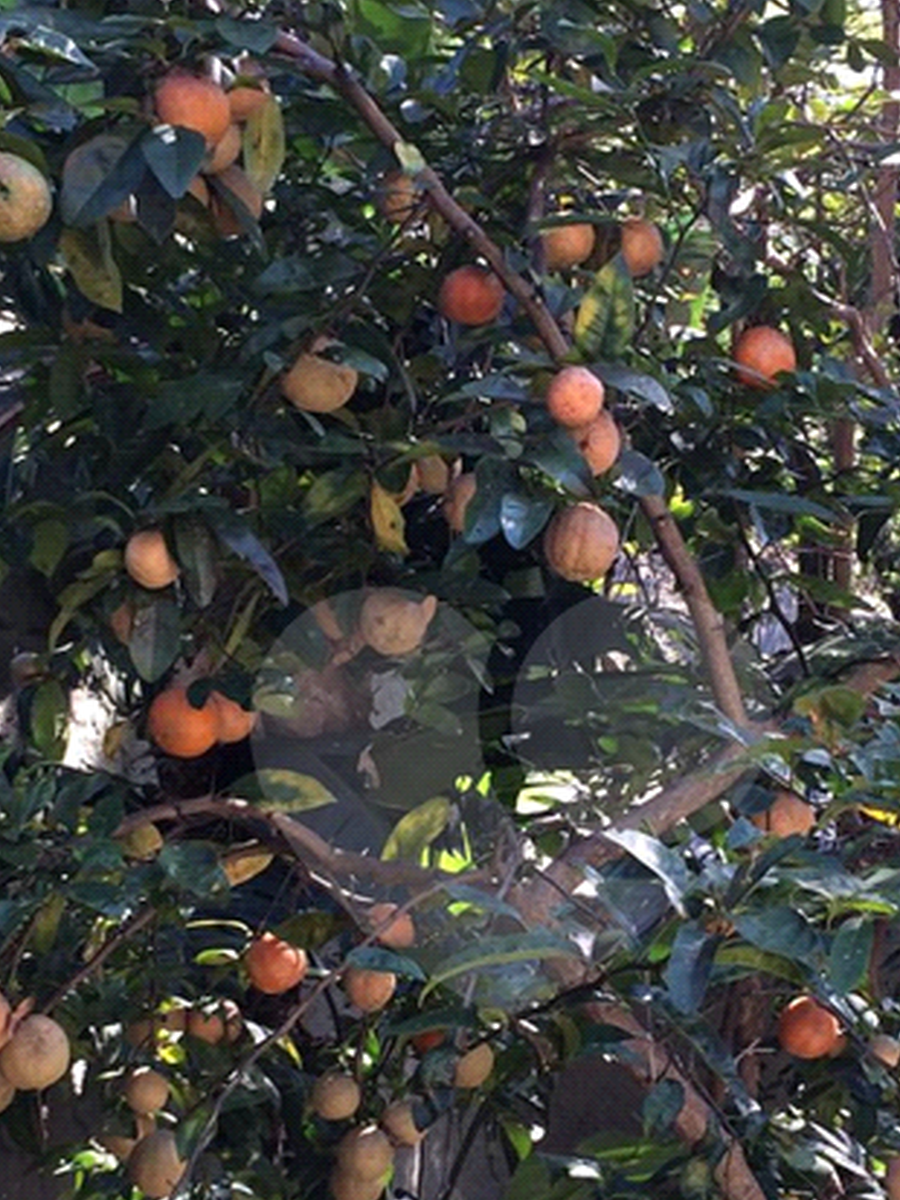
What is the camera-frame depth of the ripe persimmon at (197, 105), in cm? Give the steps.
Edges: (154, 87), (232, 125)
Actual size across the view ≈ 5.4 cm
Size in the image = sqrt((232 - 154)^2 + (125 - 87)^2) = 87 px
Focal length ≈ 2220 px
Distance from the camera = focal length * actual size / size in the image = 2220 * 5.4 / 87 = 137.8 cm
